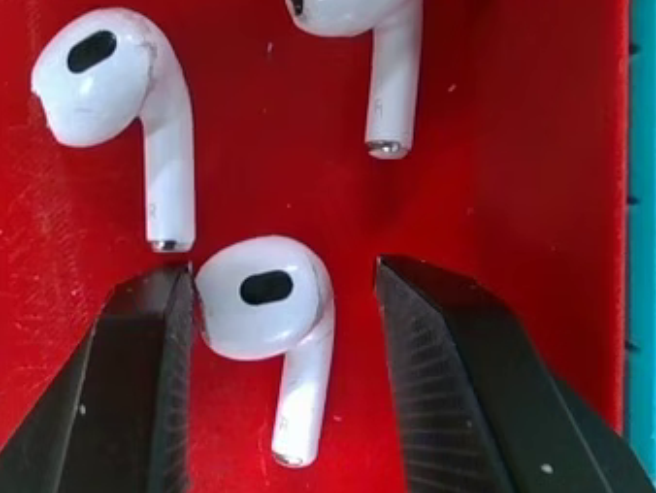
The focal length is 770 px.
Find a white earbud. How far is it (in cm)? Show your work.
Location: (107, 74)
Edges: (80, 18), (183, 251)
Apparent span = √((183 - 80)² + (251 - 18)²) = 255 px
Real span ≈ 3.4 cm
Distance from the camera = focal length · real span / apparent span = 770 · 3.4 / 255 = 10.3 cm
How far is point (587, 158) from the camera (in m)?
0.095
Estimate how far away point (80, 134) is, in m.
0.102
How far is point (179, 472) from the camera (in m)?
0.076
